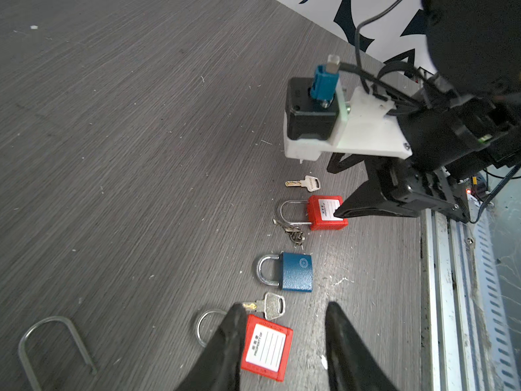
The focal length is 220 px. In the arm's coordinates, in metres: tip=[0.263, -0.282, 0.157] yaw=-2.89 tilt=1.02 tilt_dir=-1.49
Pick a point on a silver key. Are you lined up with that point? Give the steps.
Silver key: pixel (272, 305)
Going straight down, the gripper lands at: (241, 325)
Gap right in the picture ~ 0.030 m
Gap up in the picture ~ 0.017 m
Picture right, in the arm's axes = (cos(yaw), sin(yaw)) = (cos(-2.89), sin(-2.89)) = (-0.969, -0.249)
Picture up, in the arm's axes = (-sin(yaw), cos(yaw)) = (0.249, -0.969)
Move = gap right * picture right + gap up * picture up = 0.030 * (-0.969, -0.249) + 0.017 * (0.249, -0.969) = (-0.025, -0.024) m
Goal = tip + move = (0.263, -0.282) + (-0.025, -0.024) = (0.238, -0.306) m
Length of the move = sqrt((-0.025)**2 + (-0.024)**2) = 0.035 m
Lined up (within 0.02 m)? 0.035 >= 0.02, so no
